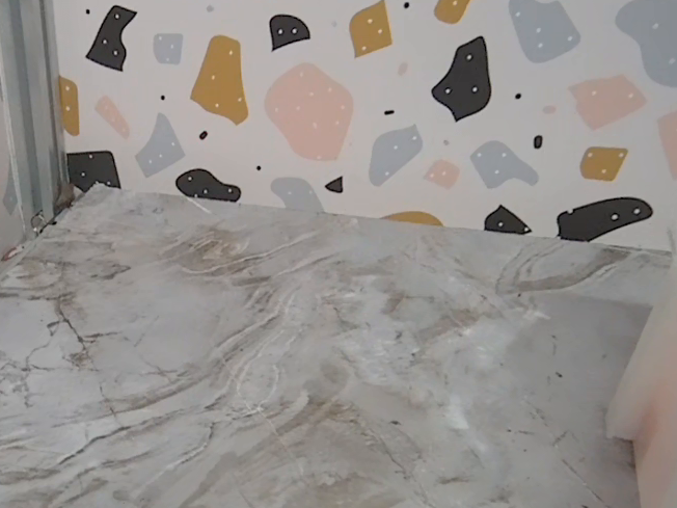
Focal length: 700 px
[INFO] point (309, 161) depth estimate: 527 millimeters
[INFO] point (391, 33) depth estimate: 490 millimeters
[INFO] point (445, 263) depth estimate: 465 millimeters
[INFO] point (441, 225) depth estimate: 536 millimeters
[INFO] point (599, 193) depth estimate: 519 millimeters
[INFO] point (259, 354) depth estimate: 362 millimeters
